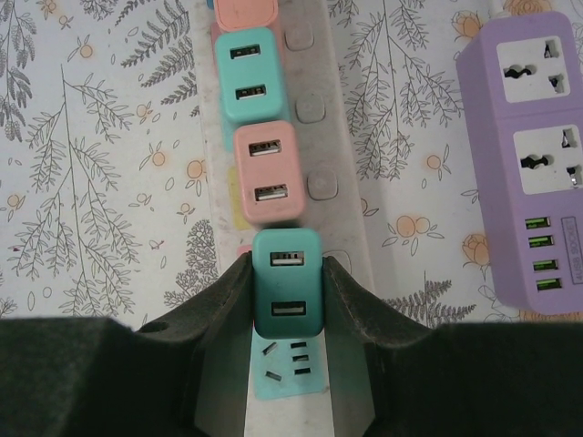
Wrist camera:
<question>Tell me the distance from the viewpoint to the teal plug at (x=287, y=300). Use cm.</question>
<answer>approximately 12.5cm</answer>
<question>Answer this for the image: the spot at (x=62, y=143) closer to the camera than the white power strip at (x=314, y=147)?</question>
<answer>no</answer>
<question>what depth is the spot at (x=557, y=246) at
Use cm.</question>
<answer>approximately 18.0cm</answer>
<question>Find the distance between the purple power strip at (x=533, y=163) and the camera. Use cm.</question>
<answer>approximately 18.9cm</answer>
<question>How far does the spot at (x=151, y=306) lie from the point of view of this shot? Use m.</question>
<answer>approximately 0.216m</answer>
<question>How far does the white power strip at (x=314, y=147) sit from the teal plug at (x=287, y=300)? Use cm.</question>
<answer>approximately 9.4cm</answer>
